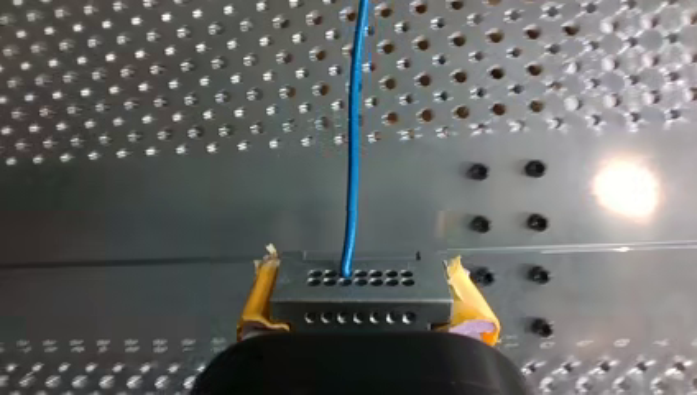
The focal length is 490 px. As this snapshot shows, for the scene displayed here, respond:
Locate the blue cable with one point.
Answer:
(354, 148)

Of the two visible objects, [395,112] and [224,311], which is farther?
[224,311]

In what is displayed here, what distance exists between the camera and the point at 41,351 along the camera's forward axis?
0.335 meters

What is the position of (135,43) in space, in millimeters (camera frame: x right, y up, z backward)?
(-132, 103, -306)

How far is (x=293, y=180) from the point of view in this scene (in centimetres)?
29.9

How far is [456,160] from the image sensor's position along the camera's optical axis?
28.3cm

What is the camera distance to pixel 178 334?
0.319 metres

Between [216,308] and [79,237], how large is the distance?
102 millimetres

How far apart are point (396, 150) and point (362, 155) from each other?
0.067 ft

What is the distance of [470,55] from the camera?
27.9 centimetres

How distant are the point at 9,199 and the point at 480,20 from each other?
1.045 ft

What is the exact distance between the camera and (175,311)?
0.318 metres

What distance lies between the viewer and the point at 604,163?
0.892 feet

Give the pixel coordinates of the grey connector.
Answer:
(362,305)

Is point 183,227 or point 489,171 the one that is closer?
point 489,171

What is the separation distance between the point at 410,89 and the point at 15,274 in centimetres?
28.6

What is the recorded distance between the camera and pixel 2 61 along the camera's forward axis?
32.0cm

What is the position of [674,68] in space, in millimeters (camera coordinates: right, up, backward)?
(172, 76, -262)
